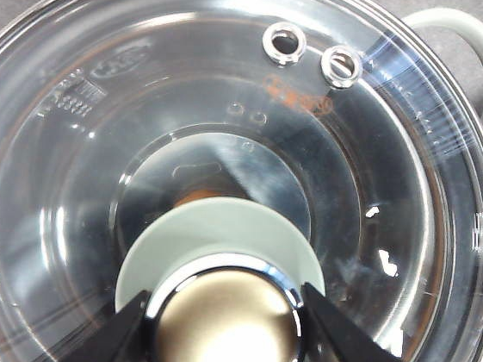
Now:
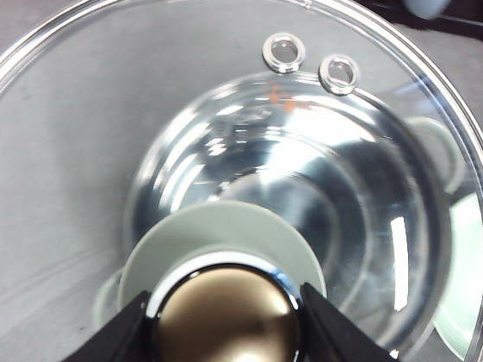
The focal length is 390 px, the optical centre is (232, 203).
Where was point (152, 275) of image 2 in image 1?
moved
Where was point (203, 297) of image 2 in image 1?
moved
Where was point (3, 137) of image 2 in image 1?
out of view
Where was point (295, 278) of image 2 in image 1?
moved
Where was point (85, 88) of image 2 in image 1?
out of view
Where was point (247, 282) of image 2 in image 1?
moved
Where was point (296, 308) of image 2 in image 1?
on the gripper
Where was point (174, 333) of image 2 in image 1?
moved
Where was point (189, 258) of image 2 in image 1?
moved
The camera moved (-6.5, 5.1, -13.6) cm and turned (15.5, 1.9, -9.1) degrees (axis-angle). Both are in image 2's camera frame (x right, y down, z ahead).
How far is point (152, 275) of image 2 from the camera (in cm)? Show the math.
Match in image 1: it moved, so can't triangulate
Estimated depth ~ 12.1 cm
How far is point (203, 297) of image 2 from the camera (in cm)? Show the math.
Match in image 1: it moved, so can't triangulate
Estimated depth ~ 9.5 cm
